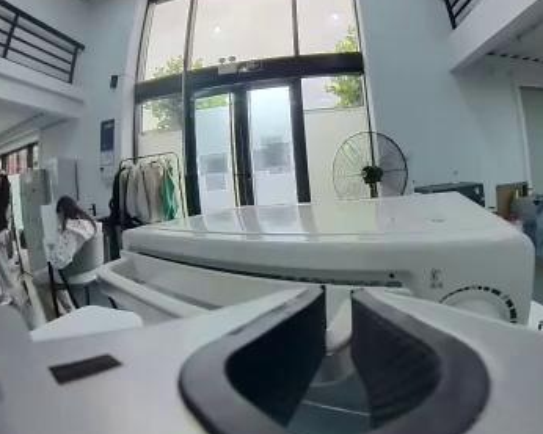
how about the point at <298, 69>, is it farther than 2 metres from the camera
Return a boolean.

true

Give me the range from the camera to the point at <313, 72>.

approx. 2.74 metres

is the camera less than 2 metres away from the point at <317, 143>
Return a boolean.

false

Of the point at <379, 54> and the point at <256, 41>, which lies nearer to the camera?

the point at <379, 54>

